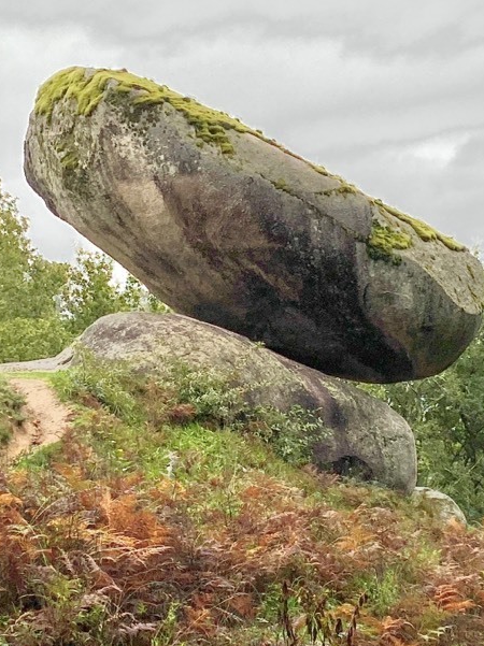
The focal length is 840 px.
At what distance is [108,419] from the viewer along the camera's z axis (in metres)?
11.4

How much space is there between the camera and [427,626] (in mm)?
6861

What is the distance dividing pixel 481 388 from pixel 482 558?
19.4 m

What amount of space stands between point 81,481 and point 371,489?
24.4 feet

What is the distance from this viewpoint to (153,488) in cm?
825

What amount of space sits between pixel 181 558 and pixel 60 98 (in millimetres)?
10680

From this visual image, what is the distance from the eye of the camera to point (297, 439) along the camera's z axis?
44.8 ft

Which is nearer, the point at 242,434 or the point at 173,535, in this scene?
the point at 173,535

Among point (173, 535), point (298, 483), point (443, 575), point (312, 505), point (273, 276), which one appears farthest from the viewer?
point (273, 276)

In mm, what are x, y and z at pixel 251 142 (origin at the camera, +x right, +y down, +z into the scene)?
(159, -3020, 14321)

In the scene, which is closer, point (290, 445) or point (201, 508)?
point (201, 508)

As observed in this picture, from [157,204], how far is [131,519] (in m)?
8.34

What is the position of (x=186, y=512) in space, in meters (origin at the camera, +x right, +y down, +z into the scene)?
(-0.50, 1.70, 7.50)

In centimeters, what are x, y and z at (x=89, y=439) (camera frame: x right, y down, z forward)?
(-193, 147, 1069)

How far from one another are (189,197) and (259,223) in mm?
1213

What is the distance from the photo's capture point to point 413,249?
14737 millimetres

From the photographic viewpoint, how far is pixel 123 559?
19.7 ft

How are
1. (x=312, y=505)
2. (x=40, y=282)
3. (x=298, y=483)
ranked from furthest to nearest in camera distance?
1. (x=40, y=282)
2. (x=298, y=483)
3. (x=312, y=505)

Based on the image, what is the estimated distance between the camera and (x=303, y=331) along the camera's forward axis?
50.7 feet

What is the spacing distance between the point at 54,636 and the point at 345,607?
7.68ft

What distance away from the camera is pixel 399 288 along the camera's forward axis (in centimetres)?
1450

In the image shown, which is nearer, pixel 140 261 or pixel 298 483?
pixel 298 483

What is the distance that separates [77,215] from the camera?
15.3m
